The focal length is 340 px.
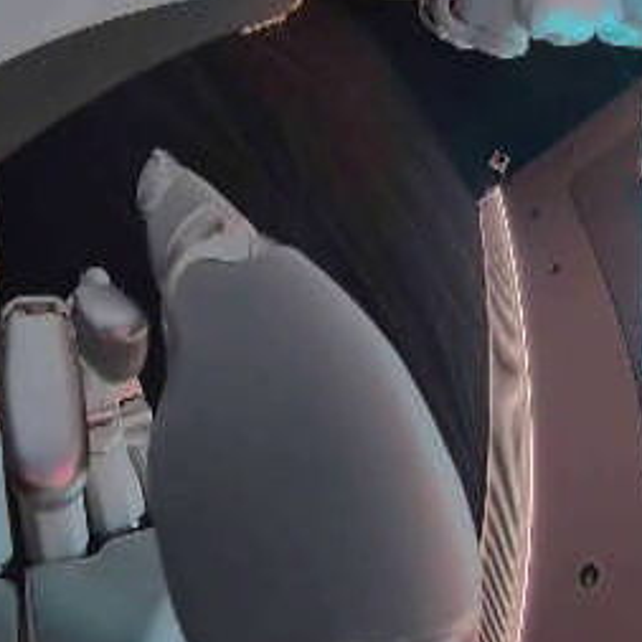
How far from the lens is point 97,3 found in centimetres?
18.1

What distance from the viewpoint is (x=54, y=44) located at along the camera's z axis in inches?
6.62

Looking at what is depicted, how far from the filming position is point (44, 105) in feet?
0.672

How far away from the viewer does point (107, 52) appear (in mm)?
243

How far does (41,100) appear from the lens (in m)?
0.197

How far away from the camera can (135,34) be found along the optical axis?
264 millimetres
